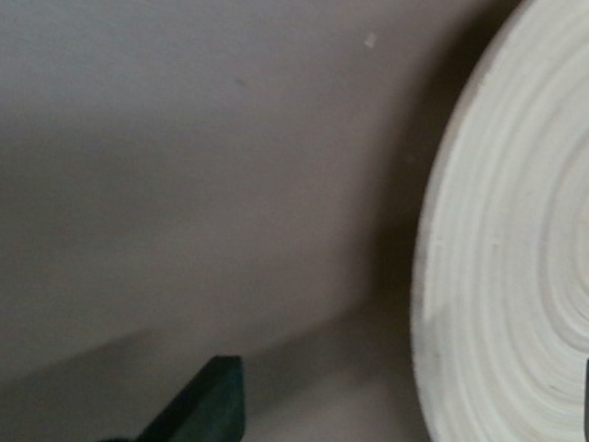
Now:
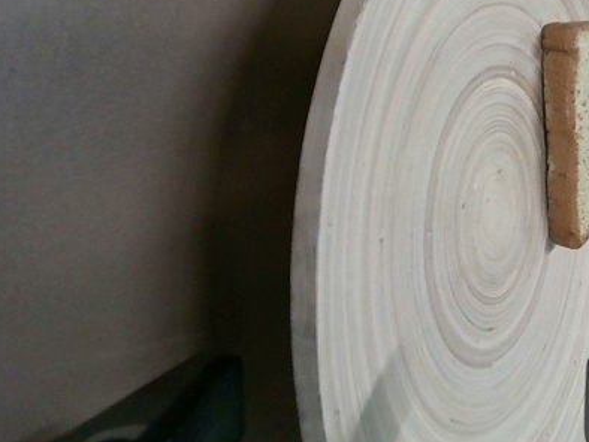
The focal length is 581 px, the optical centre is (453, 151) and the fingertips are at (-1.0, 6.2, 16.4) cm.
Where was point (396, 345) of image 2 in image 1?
[503, 321]
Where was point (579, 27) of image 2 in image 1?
out of view
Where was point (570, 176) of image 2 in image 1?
out of view
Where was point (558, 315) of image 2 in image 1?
out of view
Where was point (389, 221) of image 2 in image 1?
[504, 232]
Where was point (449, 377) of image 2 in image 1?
[553, 353]
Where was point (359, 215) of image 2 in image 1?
[474, 228]
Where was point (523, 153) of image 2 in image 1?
out of view
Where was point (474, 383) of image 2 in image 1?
[579, 363]
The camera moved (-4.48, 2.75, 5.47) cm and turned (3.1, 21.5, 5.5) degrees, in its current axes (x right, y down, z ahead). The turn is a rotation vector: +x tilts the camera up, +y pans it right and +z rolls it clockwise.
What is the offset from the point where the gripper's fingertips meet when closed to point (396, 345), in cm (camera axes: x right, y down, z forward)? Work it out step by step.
In image 1: (503, 321)
Lens distortion: small
Corrected for the turn = (503, 321) rotated by (-3.1, -21.5, -5.5) degrees = (298, 367)
Disparity in x = 298 − 396 = -98 px
Pixels from centre = 298 − 453 = -155 px
Depth = (focal length × move right − pixels from centre × move ahead) / disparity = (581 × (-4.48) − (-155) × 5.47) / (-98) = (-2602.88 − (-847.85)) / (-98) = -1755.03 / (-98) = 17.9 cm
Right of the camera = (x − centre x) × depth / focal length = (396 − 453) × 17.9 / 581 = -1.8 cm
Down from the camera = (y − centre y) × depth / focal length = (345 − 151) × 17.9 / 581 = 6.0 cm
Offset = (right, down, depth) − fingertips = (-1.8, 6.0, 17.9) − (-1.0, 6.2, 16.4) = (-0.8, -0.2, 1.5) cm
Between the fingers? maybe
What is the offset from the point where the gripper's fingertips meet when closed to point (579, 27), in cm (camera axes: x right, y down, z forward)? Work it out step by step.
In image 1: out of view, so can't triangulate
Depth ≈ 27.4 cm
Right of the camera = (x − centre x) × depth / focal length = (579 − 453) × 27.4 / 581 = 5.9 cm
Down from the camera = (y − centre y) × depth / focal length = (27 − 151) × 27.4 / 581 = -5.8 cm
Offset = (right, down, depth) − fingertips = (5.9, -5.8, 27.4) − (-1.0, 6.2, 16.4) = (6.9, -12.0, 11.0) cm
Between the fingers? no
